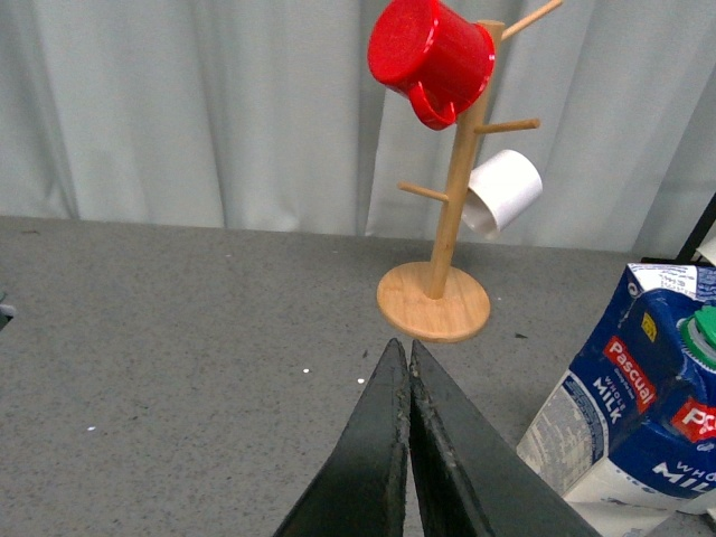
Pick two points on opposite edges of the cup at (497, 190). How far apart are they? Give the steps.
True span ≈ 9.2 cm
Opposite edges: (464, 222), (529, 161)
Span in pixels = √((529 − 464)² + (222 − 161)²) = 89 px
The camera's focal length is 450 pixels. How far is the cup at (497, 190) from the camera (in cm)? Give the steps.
Depth = focal length × true span ÷ span in pixels = 450 × 9.2 ÷ 89 = 46.5 cm
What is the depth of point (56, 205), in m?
0.61
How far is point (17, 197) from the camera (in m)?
0.60
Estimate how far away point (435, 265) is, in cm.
48.4
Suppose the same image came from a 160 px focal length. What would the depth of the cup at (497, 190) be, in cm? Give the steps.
Depth = focal length × true span ÷ span in pixels = 160 × 9.2 ÷ 89 = 16.5 cm
